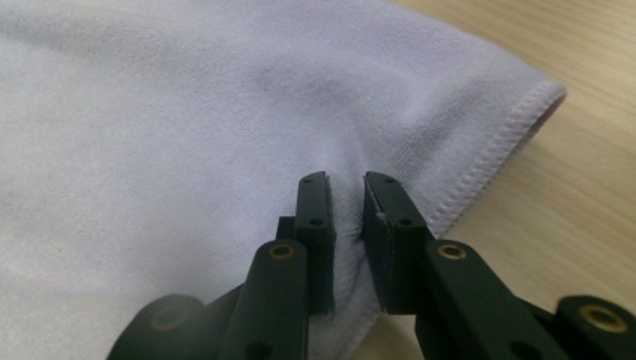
<question>Is the spot at (300, 54) less than 300 mm from the camera?
a) No
b) Yes</question>
<answer>b) Yes</answer>
<question>The spot at (612, 171) is how far from the camera?
a) 612 mm
b) 353 mm
c) 203 mm
d) 117 mm</question>
<answer>d) 117 mm</answer>
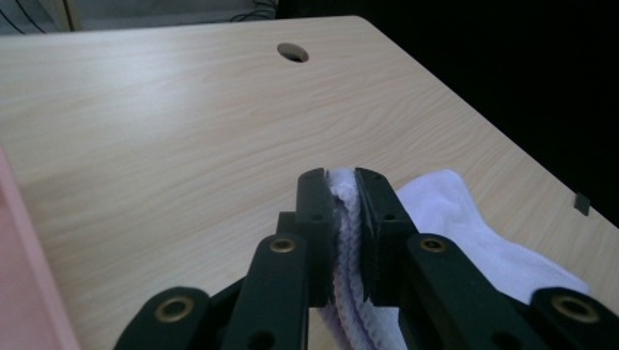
<question>Is the spot at (397, 260) less than 50 mm from the camera?
a) Yes
b) No</question>
<answer>b) No</answer>
<question>The spot at (358, 70) is how far from the camera?
a) 496 mm
b) 1607 mm
c) 893 mm
d) 276 mm</question>
<answer>a) 496 mm</answer>
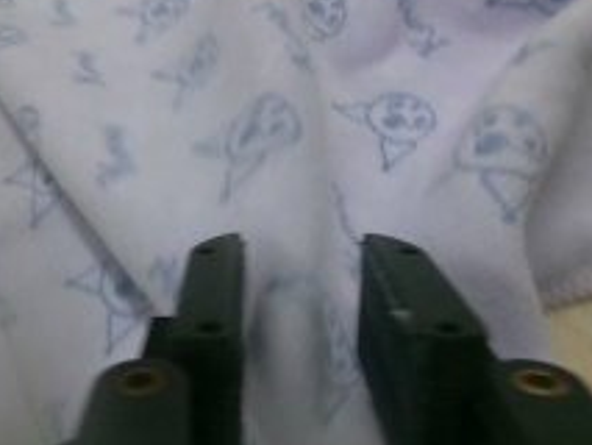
<question>Is the spot at (510, 68) less than 70 mm from the camera?
a) No
b) Yes</question>
<answer>a) No</answer>
<question>The spot at (351, 146) is how far from the camera?
a) 161 mm
b) 320 mm</question>
<answer>a) 161 mm</answer>
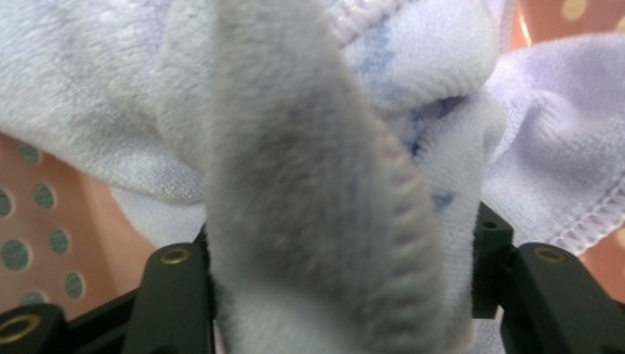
<question>Is the spot at (524, 21) less than 70 mm from the camera?
a) No
b) Yes</question>
<answer>a) No</answer>
<question>The spot at (120, 220) is how far from the camera?
a) 159 mm
b) 72 mm
c) 107 mm
d) 49 mm</question>
<answer>c) 107 mm</answer>
